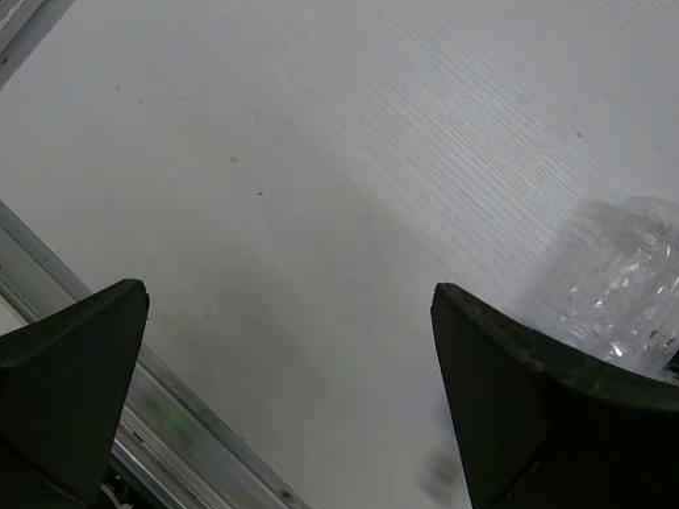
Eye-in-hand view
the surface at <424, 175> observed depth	12.9 inches
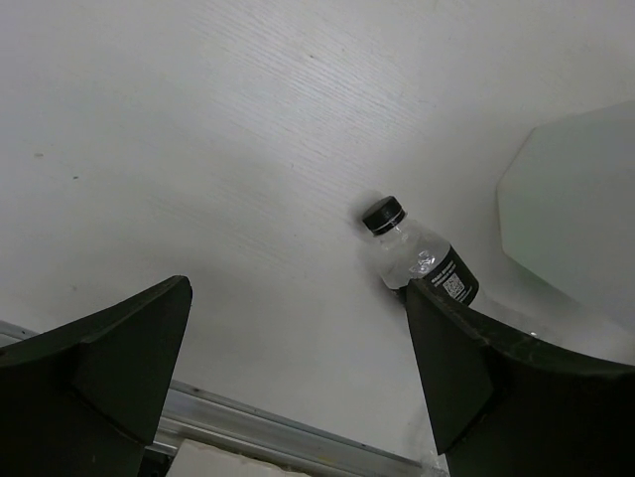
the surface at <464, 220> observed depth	13.9 inches
